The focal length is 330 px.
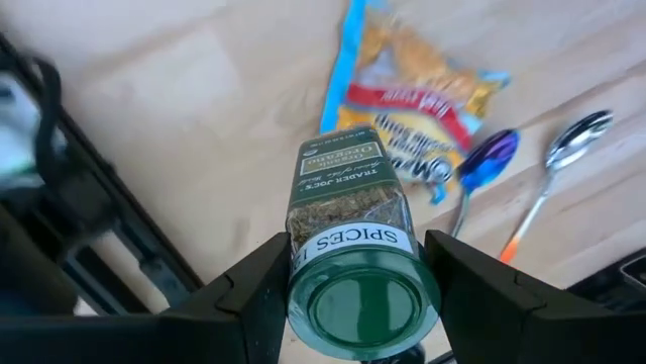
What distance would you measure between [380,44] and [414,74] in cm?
3.3

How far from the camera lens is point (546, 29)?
26.6cm

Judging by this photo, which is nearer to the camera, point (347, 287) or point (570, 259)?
point (347, 287)

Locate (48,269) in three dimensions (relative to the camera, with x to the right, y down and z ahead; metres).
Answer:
(-0.117, 0.035, 0.136)

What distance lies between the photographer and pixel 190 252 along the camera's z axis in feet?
0.931

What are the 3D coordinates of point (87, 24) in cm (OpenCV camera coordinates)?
(-15.8, -10.6, 21.5)

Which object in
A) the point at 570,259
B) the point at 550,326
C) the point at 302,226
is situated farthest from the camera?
the point at 570,259

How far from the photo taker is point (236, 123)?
253 millimetres

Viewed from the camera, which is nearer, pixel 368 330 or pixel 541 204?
pixel 368 330

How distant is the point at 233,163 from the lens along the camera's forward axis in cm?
26.4

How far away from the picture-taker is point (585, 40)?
0.274 meters

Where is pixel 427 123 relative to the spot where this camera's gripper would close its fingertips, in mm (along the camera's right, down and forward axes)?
(60, -61, 116)

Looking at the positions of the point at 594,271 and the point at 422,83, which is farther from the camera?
the point at 594,271

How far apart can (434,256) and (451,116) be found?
16.1cm

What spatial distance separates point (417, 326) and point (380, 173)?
52 mm

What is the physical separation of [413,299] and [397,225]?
0.020 m

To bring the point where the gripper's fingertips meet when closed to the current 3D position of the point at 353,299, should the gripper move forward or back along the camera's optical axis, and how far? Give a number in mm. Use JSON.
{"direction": "back", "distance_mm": 25}

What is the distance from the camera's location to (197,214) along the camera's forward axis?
0.274m

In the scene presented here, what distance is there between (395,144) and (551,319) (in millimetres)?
185

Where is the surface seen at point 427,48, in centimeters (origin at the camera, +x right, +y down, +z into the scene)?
(6.9, -9.2, 21.9)

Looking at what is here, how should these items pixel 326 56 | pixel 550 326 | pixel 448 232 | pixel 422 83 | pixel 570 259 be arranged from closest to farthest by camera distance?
1. pixel 550 326
2. pixel 422 83
3. pixel 326 56
4. pixel 448 232
5. pixel 570 259

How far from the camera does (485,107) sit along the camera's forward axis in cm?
23.7

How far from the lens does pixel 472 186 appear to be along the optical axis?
298 mm

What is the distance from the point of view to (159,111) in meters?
0.241

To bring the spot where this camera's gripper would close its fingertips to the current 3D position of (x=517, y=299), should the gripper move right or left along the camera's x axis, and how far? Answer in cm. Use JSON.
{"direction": "right", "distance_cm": 2.6}

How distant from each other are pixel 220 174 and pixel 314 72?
0.361ft

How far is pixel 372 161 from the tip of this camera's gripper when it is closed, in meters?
0.034
